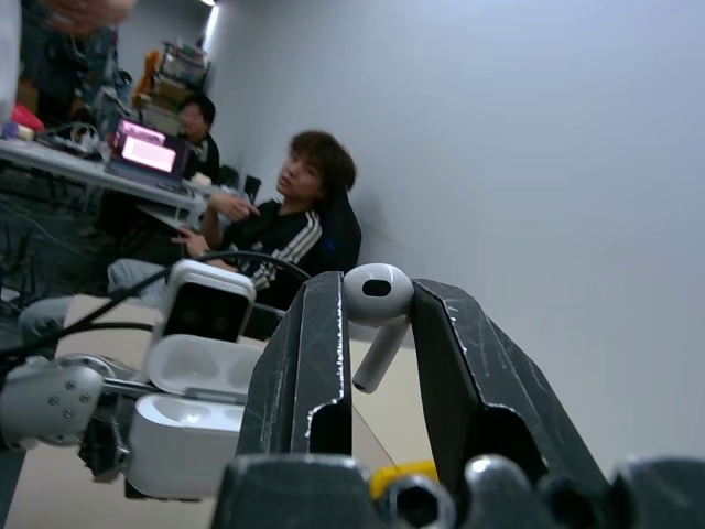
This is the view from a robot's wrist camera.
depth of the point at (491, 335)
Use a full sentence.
The scene depth at the point at (491, 335) is 2.8 inches.
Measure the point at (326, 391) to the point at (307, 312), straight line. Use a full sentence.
The 3D distance between the point at (326, 391) and the point at (307, 312) comes to 0.7 inches.
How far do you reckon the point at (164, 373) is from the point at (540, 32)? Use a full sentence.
Measured in 3D, the distance from the point at (164, 373) to the point at (540, 32) is 42.4 inches.
